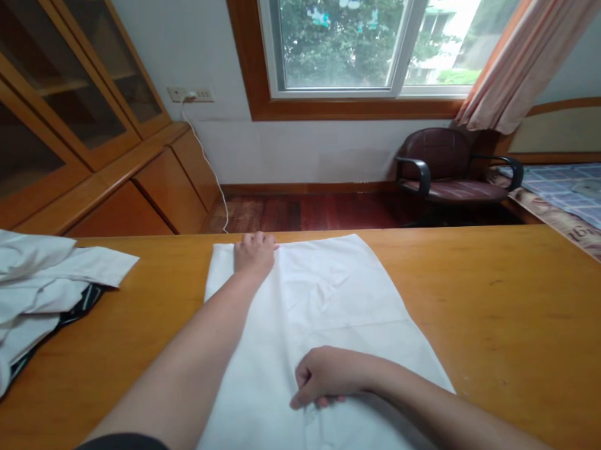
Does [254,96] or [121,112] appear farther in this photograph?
[254,96]

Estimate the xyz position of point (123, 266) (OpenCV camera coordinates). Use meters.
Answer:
(-0.376, 0.119, 0.523)

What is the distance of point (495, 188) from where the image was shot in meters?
1.374

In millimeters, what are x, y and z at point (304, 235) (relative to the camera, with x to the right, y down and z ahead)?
(10, 36, 605)

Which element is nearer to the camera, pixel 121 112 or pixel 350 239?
pixel 350 239

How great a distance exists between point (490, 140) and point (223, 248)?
1.833 metres

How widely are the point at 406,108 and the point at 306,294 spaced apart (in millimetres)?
1623

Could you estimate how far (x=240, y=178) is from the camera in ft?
5.831

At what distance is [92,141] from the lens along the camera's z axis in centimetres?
147.1

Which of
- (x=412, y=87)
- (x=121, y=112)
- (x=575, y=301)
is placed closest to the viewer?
(x=575, y=301)

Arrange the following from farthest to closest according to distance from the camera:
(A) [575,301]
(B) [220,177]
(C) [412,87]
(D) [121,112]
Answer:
1. (B) [220,177]
2. (C) [412,87]
3. (D) [121,112]
4. (A) [575,301]

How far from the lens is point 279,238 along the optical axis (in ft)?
1.937

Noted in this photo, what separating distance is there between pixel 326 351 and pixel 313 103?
1.608 meters

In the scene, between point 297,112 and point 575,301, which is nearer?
point 575,301

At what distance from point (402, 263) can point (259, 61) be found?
1477mm

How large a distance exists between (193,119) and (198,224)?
84.4 cm

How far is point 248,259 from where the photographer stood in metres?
0.483

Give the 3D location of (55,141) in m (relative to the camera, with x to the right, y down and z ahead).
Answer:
(-0.770, -0.348, 0.780)

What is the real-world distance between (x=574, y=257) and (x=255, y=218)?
5.058 ft

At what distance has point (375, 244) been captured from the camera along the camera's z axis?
1.970 feet

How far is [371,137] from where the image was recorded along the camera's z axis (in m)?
1.568

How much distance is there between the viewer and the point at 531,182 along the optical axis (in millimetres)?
1331

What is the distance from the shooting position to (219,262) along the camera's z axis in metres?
0.520
